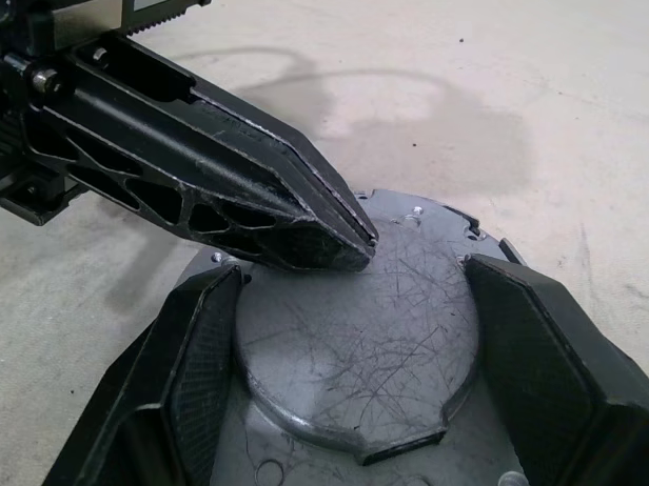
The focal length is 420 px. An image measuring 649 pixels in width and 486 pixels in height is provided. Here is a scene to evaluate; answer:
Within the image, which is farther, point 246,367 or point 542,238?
point 542,238

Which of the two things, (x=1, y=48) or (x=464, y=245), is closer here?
(x=1, y=48)

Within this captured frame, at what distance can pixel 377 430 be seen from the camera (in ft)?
0.252

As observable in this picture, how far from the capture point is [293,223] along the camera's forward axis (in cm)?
8.2

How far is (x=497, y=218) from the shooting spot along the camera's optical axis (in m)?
0.161

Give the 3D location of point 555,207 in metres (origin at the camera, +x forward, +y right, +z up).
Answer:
(0.163, 0.090, 0.014)

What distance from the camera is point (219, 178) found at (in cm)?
7.9

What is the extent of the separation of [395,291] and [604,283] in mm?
88

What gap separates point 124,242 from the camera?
0.140 m

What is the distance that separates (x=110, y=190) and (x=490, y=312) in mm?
85

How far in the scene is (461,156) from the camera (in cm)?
18.5

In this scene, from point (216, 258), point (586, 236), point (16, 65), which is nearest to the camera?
point (16, 65)

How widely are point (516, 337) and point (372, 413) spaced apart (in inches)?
1.20

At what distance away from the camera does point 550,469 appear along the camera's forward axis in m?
0.065

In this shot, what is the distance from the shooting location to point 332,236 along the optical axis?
0.287ft

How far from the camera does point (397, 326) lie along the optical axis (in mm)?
92

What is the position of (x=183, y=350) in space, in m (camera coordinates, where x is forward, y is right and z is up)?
(0.066, -0.022, -0.017)

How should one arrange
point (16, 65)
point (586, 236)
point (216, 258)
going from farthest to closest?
point (586, 236)
point (216, 258)
point (16, 65)

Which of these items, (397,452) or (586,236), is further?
(586,236)

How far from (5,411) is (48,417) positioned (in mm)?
12

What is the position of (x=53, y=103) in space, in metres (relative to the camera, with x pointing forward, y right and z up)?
(0.077, -0.052, 0.027)

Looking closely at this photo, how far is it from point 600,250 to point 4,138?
0.180 meters
